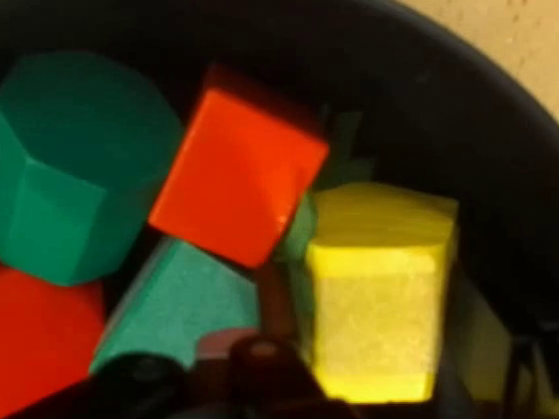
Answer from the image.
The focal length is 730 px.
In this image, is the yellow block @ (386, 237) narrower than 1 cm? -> no
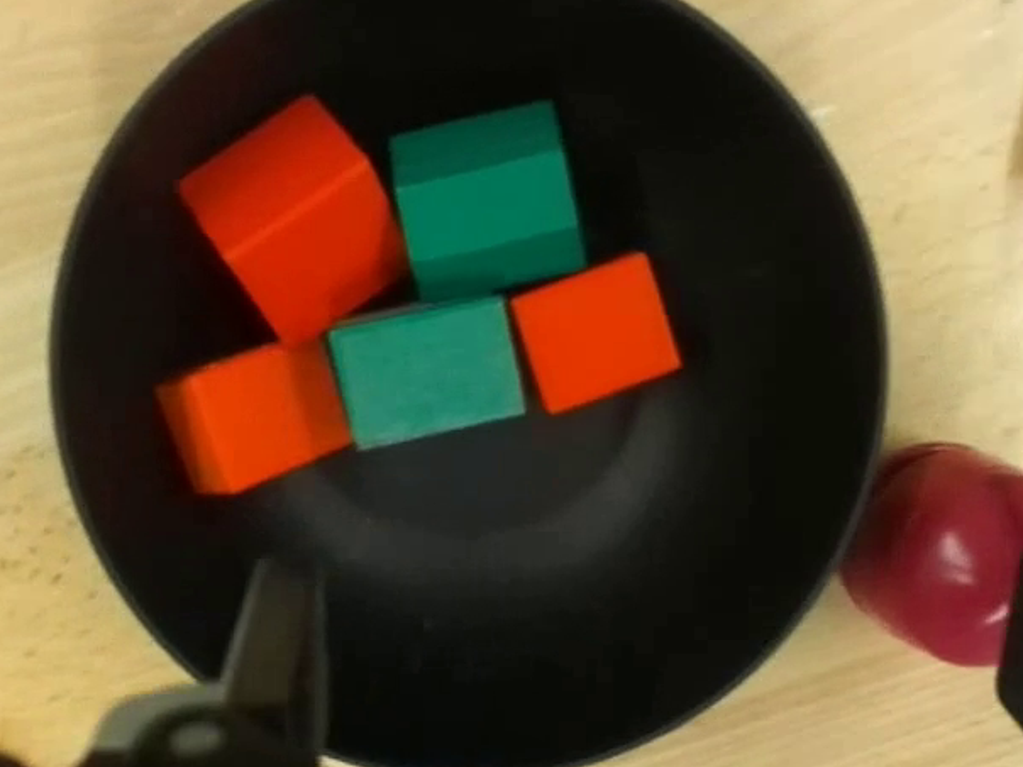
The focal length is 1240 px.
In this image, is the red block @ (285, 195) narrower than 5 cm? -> yes
